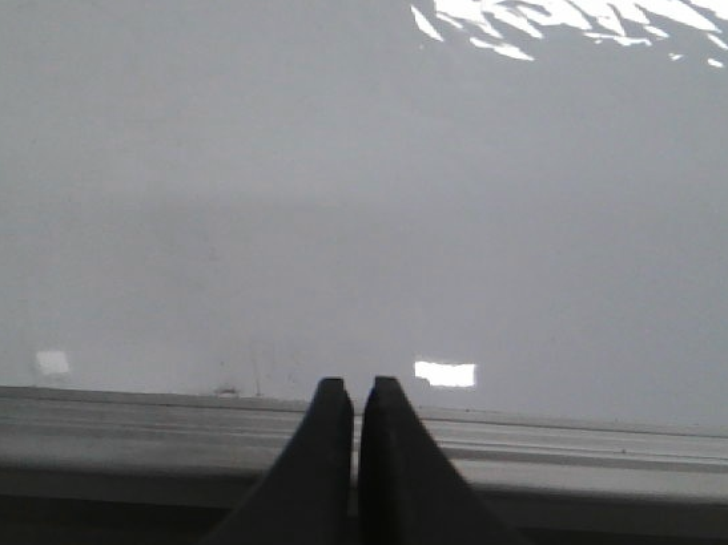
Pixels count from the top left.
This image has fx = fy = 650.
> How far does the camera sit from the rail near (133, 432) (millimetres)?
167
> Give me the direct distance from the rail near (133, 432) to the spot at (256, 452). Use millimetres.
31
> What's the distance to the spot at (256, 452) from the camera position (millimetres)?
165
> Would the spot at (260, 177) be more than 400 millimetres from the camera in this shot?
No
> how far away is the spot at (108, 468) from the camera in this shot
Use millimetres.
161
